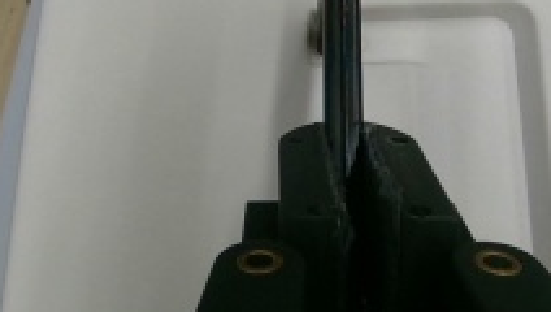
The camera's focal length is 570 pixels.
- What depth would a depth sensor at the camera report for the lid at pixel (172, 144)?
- 17.7 cm.
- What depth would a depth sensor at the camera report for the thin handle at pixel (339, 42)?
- 12.3 cm.
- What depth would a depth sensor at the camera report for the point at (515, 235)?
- 16.2 cm.
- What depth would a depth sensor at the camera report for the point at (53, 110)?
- 18.7 cm.
